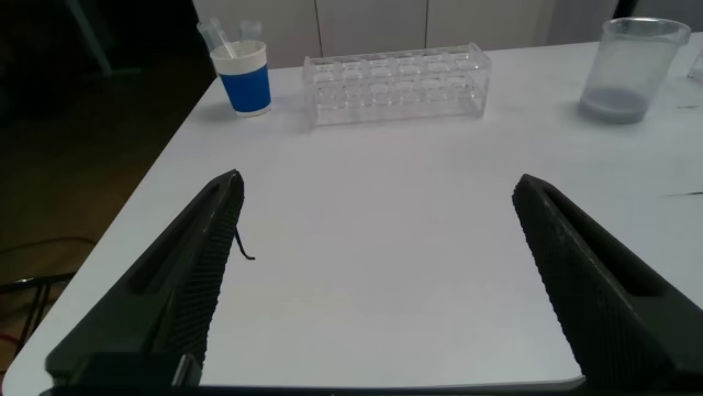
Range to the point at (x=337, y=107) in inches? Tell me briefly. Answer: Estimated at 19.1 in.
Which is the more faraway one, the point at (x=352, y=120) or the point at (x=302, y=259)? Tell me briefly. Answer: Farther: the point at (x=352, y=120)
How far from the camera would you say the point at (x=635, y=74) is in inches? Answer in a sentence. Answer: The depth is 15.7 in.
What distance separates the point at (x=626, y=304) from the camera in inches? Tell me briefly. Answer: Estimated at 2.7 in.
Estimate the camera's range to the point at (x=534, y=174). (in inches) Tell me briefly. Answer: 15.0 in from the camera.
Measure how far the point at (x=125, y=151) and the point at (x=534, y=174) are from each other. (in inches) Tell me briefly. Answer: Around 90.2 in, point to point.
